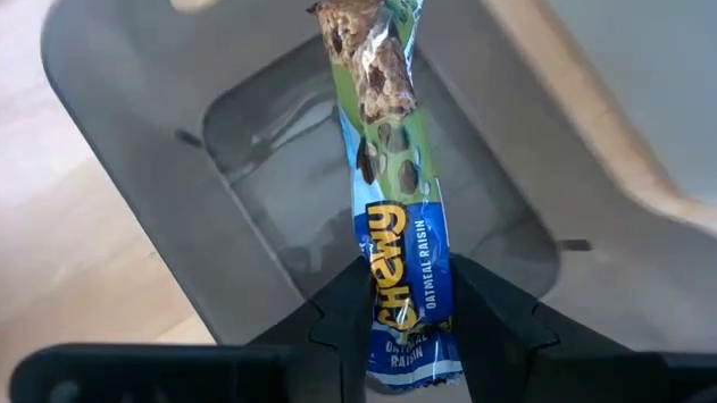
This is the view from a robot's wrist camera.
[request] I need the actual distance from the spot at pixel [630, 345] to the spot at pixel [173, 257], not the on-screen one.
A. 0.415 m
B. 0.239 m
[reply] B. 0.239 m
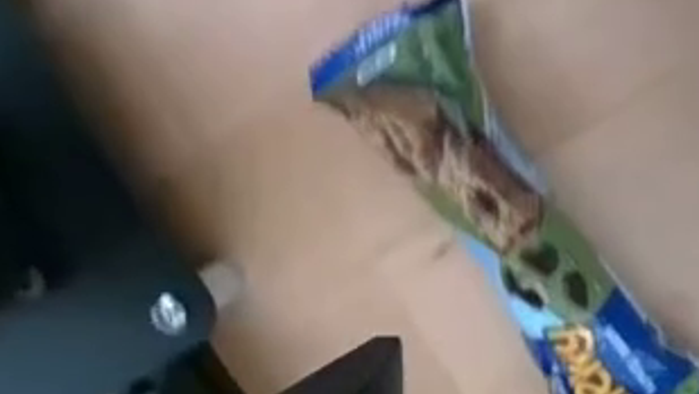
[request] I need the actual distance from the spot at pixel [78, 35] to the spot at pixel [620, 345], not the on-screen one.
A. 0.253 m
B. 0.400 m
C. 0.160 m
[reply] C. 0.160 m
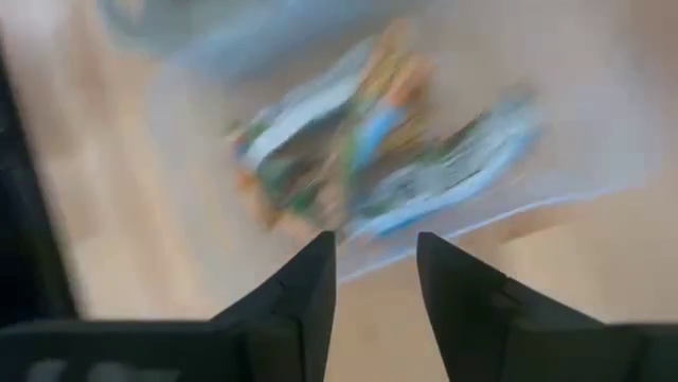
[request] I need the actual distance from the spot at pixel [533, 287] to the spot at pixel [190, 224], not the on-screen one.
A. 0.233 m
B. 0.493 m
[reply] A. 0.233 m
